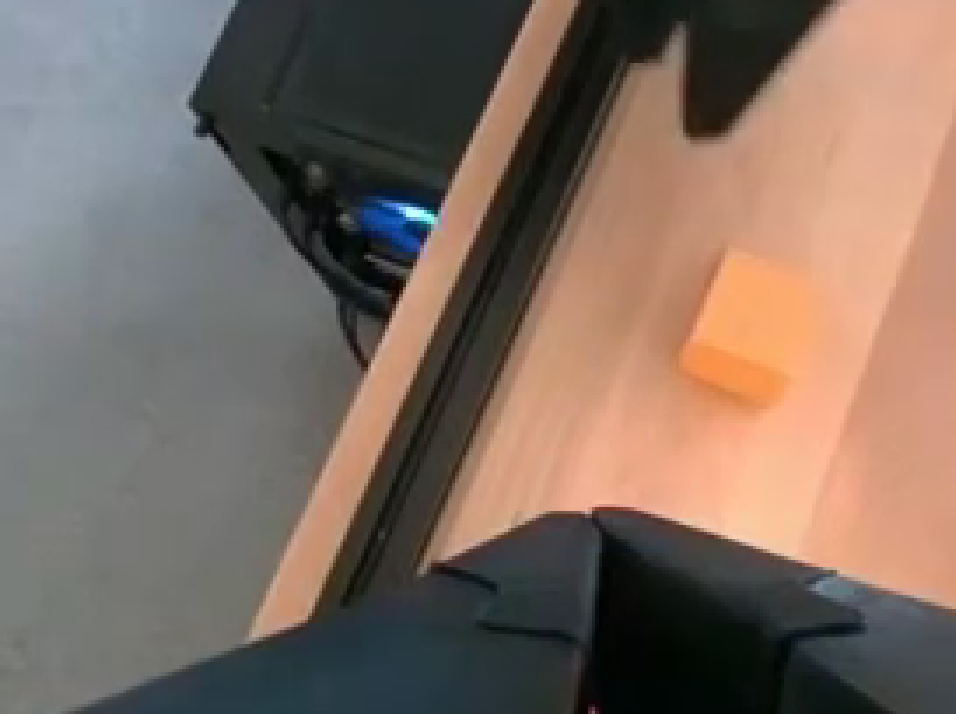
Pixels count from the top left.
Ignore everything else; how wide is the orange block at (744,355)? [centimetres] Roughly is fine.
3
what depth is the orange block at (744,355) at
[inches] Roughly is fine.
13
